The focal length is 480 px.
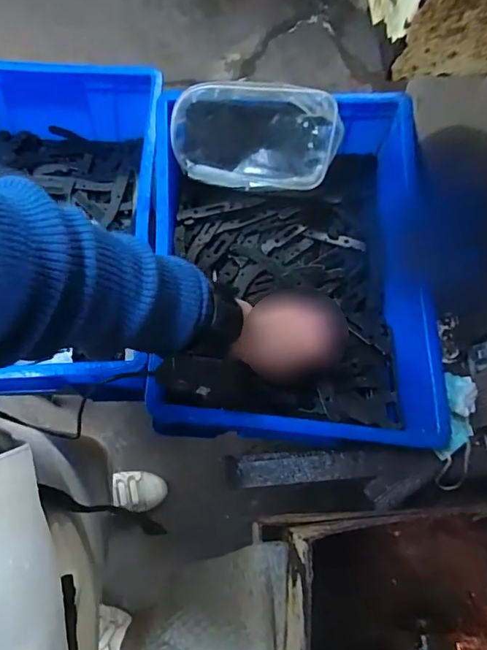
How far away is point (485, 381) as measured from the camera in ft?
1.674

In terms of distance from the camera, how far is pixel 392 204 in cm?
62.3

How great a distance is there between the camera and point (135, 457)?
118.8 centimetres

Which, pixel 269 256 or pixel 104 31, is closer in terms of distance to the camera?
pixel 269 256

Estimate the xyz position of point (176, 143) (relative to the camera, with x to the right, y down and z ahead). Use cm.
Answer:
(-8.2, -21.7, 58.2)

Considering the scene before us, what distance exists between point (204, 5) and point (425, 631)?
193.9cm

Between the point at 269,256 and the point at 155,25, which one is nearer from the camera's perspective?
the point at 269,256

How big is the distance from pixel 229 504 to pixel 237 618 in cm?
70.9

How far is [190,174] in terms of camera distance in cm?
60.7

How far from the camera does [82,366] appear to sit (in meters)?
0.459

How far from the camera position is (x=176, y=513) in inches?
45.04

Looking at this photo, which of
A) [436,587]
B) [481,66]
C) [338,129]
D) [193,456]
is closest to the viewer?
[481,66]

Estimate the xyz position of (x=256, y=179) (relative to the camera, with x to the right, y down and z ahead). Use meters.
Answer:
(0.015, -0.184, 0.624)

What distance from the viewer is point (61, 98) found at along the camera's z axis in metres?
0.628

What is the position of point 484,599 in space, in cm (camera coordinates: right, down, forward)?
(26.2, 30.2, 53.8)

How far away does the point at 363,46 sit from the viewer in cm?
179.7

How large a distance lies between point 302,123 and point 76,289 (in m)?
0.405

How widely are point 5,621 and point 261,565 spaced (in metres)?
0.340

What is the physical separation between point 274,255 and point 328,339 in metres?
0.147

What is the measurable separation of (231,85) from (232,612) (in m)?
0.566

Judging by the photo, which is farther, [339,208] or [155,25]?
[155,25]

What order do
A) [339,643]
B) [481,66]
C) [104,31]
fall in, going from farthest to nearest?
1. [104,31]
2. [339,643]
3. [481,66]

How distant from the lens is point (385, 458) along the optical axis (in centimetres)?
53.5
